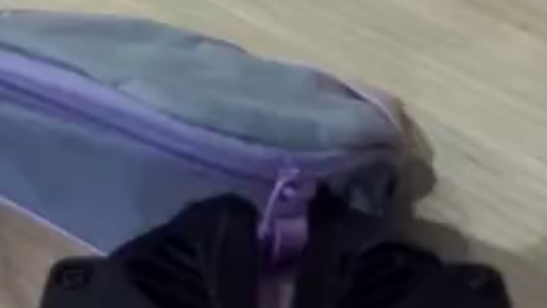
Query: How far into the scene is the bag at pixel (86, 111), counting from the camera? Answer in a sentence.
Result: It's roughly 20.4 cm from the lens.
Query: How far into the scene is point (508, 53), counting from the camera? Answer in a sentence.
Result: It's roughly 25.7 cm from the lens.
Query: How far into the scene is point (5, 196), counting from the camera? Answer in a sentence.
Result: It's roughly 27.4 cm from the lens.
